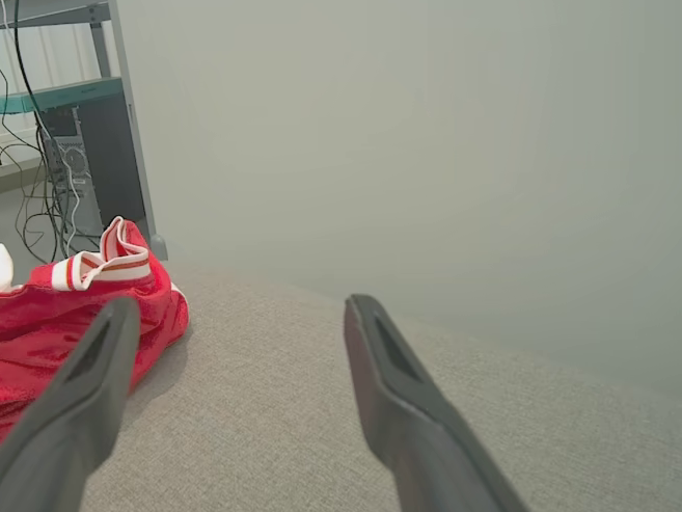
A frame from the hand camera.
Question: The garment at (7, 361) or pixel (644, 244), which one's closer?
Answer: the garment at (7, 361)

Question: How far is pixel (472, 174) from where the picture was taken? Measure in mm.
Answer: 650 mm

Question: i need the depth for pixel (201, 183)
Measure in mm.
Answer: 882 mm

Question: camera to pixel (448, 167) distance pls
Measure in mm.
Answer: 661 mm

